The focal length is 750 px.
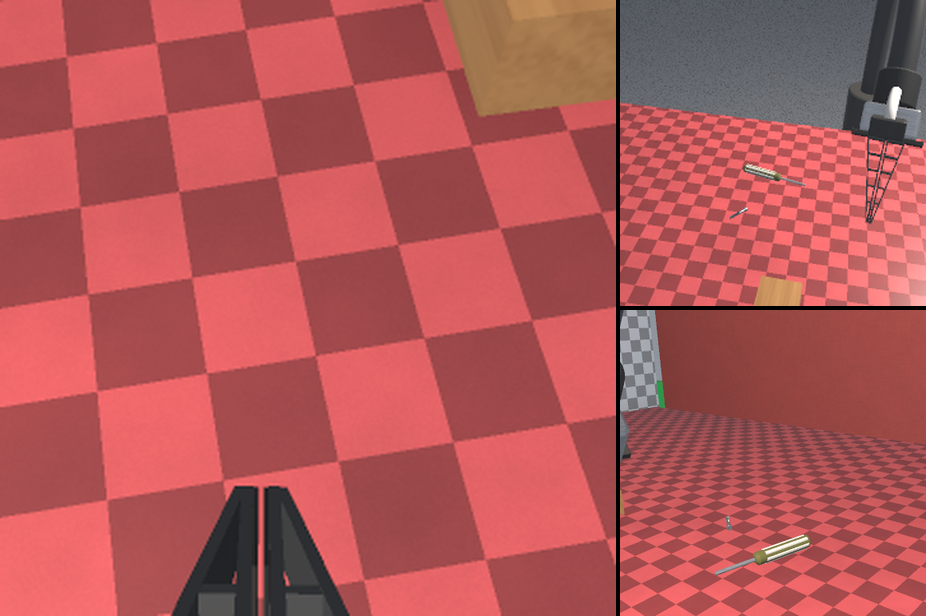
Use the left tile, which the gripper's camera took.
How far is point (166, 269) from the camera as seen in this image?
18.4cm

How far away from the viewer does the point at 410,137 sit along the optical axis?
0.204m

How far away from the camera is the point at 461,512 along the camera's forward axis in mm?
160

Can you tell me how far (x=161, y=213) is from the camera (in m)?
0.191

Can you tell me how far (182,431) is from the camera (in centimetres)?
16.5

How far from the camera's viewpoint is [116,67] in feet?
0.696

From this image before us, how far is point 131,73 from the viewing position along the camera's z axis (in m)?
0.211

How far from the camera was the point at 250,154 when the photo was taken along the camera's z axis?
0.200m
